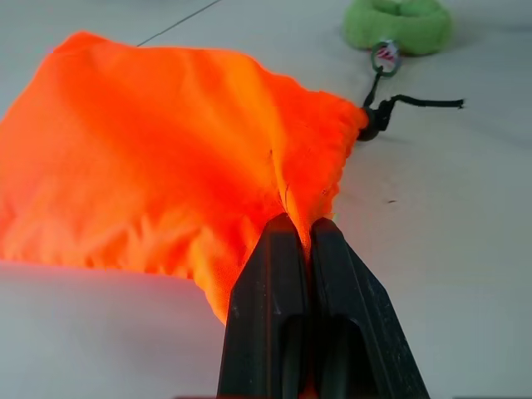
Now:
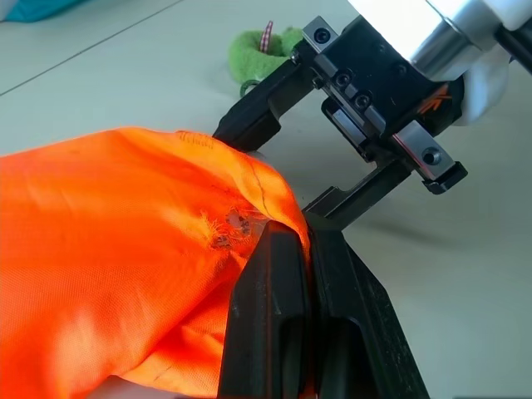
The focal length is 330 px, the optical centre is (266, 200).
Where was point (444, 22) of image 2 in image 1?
out of view
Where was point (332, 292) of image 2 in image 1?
on the gripper
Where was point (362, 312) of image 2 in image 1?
on the gripper
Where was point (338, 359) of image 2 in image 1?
on the gripper
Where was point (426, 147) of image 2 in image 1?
out of view
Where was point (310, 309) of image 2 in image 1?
on the gripper
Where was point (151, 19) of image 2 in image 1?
out of view
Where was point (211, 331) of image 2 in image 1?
hidden
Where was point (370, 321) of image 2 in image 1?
on the gripper
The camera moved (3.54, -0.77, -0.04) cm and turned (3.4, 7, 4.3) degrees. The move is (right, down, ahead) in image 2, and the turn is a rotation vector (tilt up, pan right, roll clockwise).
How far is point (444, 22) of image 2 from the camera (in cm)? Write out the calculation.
Same point in image 1: out of view, so can't triangulate
Estimated depth ≈ 7.9 cm
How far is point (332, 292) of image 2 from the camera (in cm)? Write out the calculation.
Same point in image 1: it moves with the camera, so can't triangulate
Estimated depth ≈ 6.4 cm
